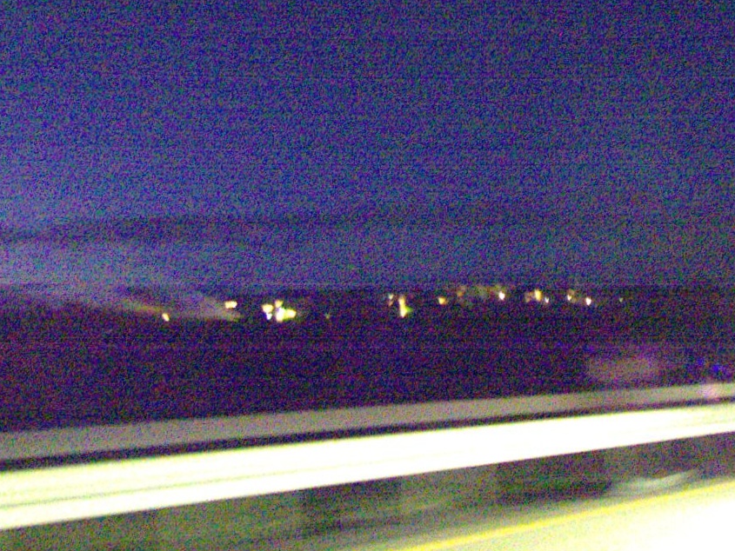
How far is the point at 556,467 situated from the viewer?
31.1ft

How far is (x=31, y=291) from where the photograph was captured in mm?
66082

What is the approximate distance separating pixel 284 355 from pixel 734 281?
38235mm

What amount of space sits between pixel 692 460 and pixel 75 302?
221 ft

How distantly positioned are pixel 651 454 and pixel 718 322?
116 feet

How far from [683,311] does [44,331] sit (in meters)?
45.2

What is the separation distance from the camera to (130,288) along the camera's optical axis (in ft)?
243

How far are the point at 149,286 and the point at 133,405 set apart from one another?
6387 cm

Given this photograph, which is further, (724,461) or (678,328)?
(678,328)

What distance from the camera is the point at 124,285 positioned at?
243 feet

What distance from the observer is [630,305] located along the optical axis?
1726 inches

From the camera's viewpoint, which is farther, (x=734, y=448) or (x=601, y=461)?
(x=734, y=448)

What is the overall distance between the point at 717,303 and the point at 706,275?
5.43 ft

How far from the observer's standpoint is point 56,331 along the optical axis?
221 feet

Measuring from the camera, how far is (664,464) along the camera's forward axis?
9792 millimetres

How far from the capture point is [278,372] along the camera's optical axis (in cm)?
7214

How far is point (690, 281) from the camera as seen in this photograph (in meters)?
46.2

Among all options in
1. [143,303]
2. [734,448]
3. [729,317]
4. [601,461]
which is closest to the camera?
[601,461]

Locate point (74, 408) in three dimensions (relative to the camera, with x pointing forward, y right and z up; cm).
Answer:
(1193, -387, -172)

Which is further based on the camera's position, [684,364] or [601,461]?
[684,364]

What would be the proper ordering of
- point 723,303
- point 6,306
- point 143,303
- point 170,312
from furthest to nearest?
1. point 170,312
2. point 143,303
3. point 6,306
4. point 723,303

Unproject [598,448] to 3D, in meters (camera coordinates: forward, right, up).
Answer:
(8.46, 2.35, -1.69)

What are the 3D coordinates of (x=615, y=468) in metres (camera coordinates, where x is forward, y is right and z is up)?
(9.74, 2.91, -2.16)
